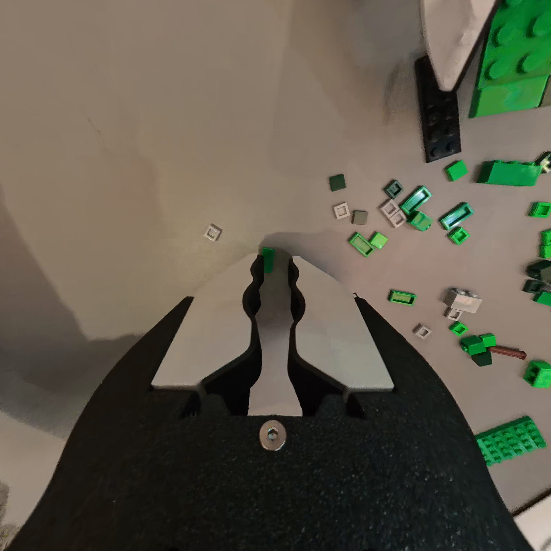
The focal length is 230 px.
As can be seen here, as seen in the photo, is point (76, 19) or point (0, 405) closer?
point (76, 19)

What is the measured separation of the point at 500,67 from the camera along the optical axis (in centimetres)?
7.0

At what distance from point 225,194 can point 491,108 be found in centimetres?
12.1

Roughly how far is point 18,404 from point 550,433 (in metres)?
0.453

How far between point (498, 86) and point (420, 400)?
0.097 meters

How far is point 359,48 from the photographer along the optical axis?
11.5cm

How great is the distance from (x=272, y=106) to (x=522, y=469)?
0.339m

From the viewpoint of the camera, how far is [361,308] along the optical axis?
3.50 inches

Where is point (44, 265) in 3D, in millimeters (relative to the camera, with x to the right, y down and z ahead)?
(-165, -7, 165)

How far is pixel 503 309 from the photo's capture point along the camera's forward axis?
15.2 centimetres

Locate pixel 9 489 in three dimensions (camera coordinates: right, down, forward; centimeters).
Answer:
(-29.3, 23.6, 25.5)

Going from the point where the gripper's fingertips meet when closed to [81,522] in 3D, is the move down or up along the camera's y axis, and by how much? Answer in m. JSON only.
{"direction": "down", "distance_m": 0.051}

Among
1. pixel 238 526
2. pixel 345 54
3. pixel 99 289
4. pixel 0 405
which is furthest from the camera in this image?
pixel 0 405

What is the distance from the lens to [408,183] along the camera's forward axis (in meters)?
0.133

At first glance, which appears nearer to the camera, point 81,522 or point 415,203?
point 81,522

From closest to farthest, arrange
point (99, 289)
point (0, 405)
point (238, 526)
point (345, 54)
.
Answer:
1. point (238, 526)
2. point (345, 54)
3. point (99, 289)
4. point (0, 405)

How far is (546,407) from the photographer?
0.174 metres

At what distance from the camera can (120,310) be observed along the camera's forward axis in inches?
6.82

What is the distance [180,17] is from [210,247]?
117mm

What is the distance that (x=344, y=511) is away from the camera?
40 millimetres

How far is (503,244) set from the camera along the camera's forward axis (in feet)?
0.457

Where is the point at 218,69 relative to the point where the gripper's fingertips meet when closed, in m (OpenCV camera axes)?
(-0.030, -0.099, -0.021)

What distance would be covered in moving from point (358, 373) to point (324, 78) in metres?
0.141

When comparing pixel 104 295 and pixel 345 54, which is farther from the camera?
pixel 104 295

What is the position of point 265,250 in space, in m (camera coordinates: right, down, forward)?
(-0.006, -0.016, 0.149)

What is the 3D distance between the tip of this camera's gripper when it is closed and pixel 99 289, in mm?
133

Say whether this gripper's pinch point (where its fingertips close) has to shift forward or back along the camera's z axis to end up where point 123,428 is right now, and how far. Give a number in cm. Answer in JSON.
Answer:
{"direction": "back", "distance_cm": 9.0}
